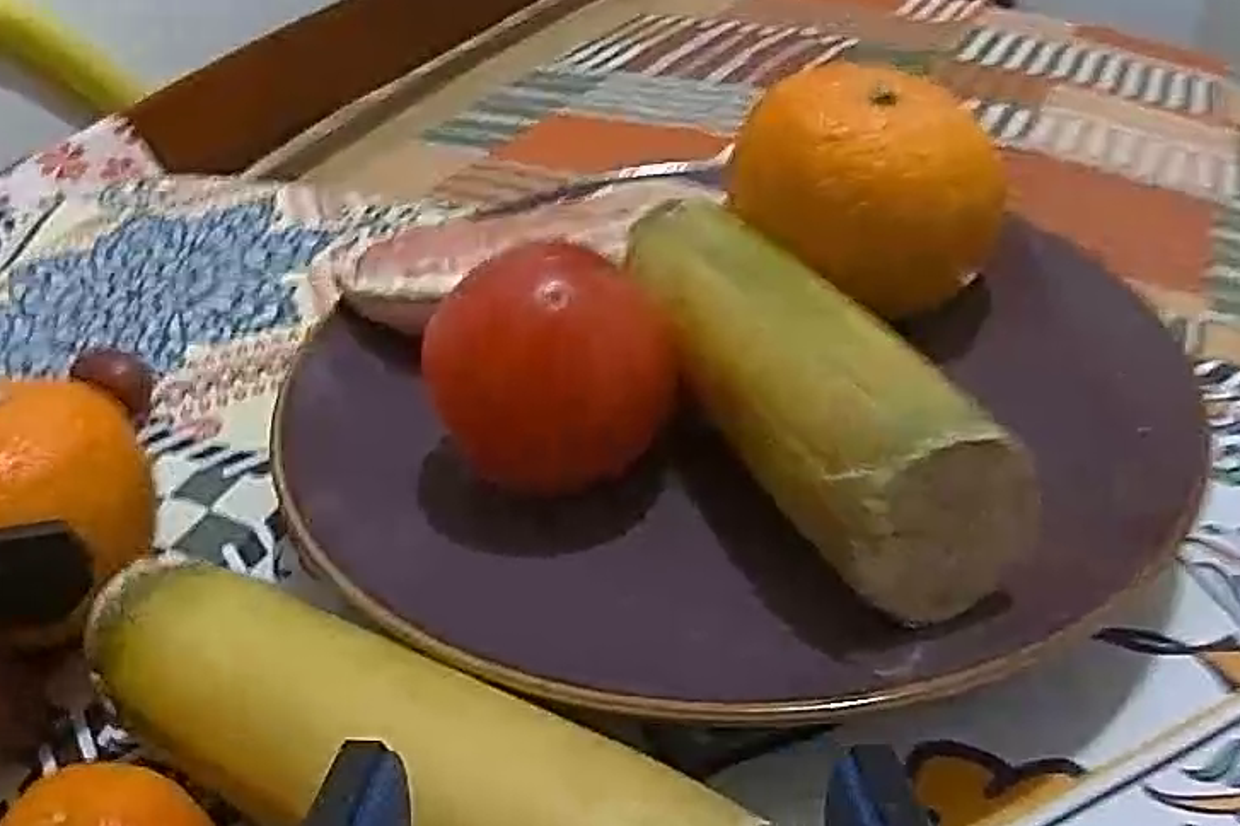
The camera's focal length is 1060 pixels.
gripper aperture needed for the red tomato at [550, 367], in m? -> 0.044
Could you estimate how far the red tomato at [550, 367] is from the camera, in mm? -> 183
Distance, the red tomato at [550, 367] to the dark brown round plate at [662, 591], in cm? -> 4.4
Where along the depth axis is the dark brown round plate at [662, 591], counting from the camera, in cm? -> 18.5
